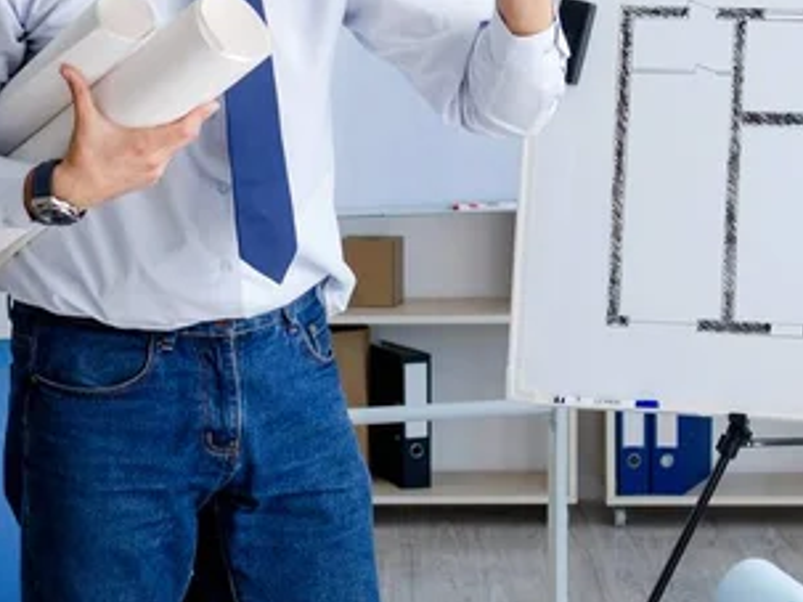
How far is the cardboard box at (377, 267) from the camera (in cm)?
543.0
